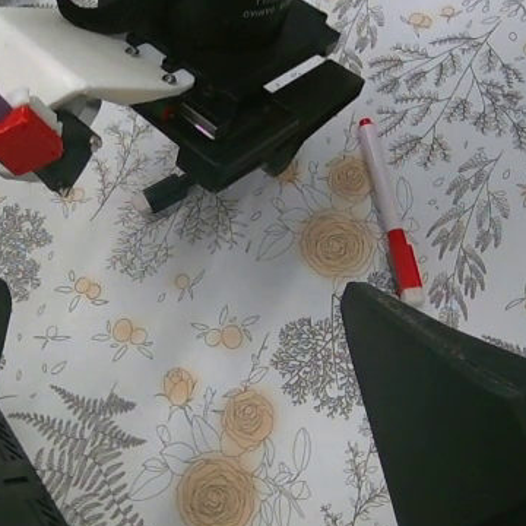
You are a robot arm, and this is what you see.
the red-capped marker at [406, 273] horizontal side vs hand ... right
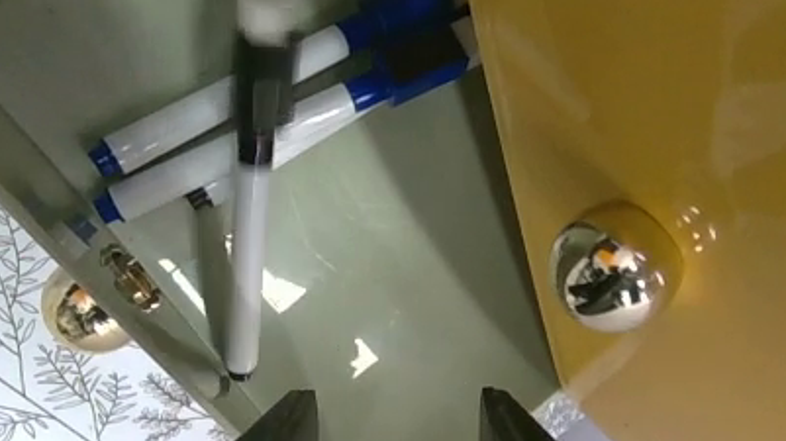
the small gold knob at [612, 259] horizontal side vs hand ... right
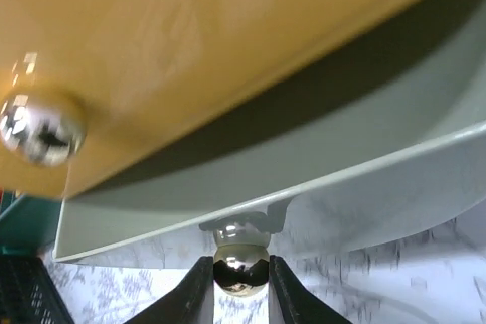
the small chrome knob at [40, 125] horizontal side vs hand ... left
